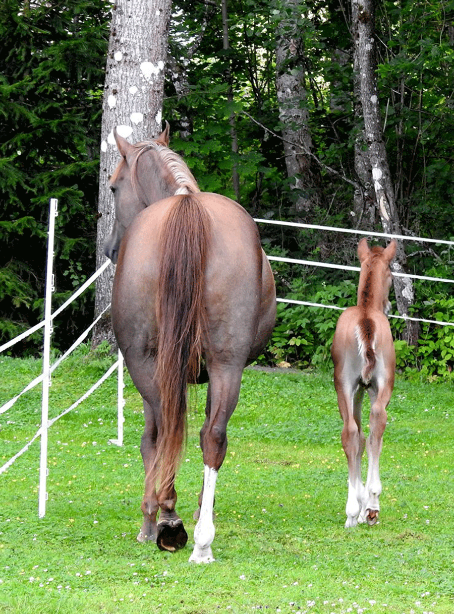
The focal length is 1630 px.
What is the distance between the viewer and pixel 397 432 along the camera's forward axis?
1719 cm

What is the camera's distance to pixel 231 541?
31.8 feet

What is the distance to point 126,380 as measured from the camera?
20016 mm

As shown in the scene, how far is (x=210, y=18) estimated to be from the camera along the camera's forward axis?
28.8 meters

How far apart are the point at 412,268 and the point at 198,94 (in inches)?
169

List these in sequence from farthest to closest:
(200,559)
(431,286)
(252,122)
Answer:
(252,122) > (431,286) > (200,559)

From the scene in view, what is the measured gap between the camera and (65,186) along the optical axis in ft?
78.4

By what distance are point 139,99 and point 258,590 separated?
42.3 ft

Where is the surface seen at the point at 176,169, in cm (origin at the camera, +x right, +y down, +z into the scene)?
(-31, -85, 1013)

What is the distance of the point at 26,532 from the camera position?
10258 mm

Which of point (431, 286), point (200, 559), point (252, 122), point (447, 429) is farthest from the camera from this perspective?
point (252, 122)

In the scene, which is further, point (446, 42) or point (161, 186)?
point (446, 42)

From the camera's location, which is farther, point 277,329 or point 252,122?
point 252,122

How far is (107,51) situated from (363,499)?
11524mm

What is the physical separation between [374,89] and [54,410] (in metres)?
6.76

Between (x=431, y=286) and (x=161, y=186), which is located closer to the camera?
(x=161, y=186)

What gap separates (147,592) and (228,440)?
28.6 ft

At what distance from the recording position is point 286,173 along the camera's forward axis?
29.0m

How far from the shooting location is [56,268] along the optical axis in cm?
2484

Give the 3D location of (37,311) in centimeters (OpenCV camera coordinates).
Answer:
(-277, 6, 2386)

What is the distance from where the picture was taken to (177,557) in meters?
9.08

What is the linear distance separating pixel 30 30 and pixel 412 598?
54.0 ft

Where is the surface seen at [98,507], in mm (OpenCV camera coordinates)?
(-911, 1424, 11578)
